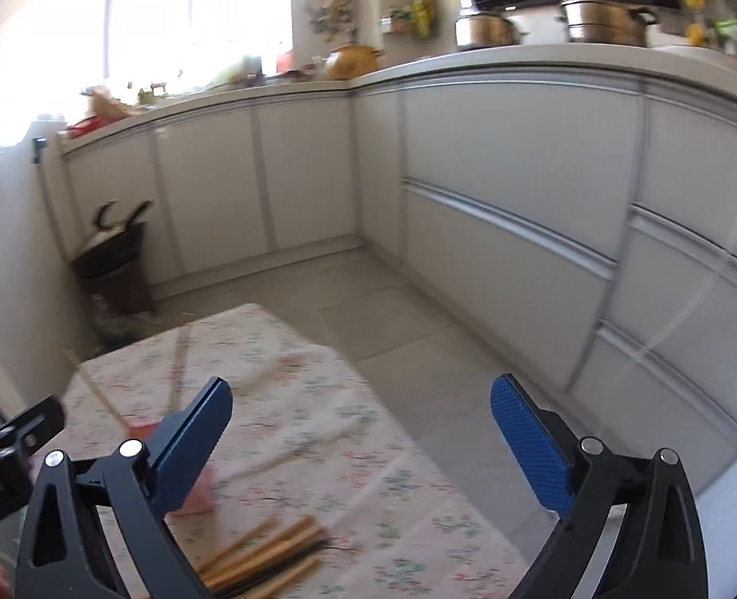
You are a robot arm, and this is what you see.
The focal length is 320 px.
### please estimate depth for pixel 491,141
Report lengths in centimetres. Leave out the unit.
61.5

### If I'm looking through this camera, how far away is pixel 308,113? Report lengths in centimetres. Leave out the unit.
109.3

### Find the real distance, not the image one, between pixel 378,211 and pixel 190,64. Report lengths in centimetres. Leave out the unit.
133.6

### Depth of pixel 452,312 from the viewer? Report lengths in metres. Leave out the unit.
1.032

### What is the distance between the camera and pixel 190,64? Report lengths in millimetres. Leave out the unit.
1155

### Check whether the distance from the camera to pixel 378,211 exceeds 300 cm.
no

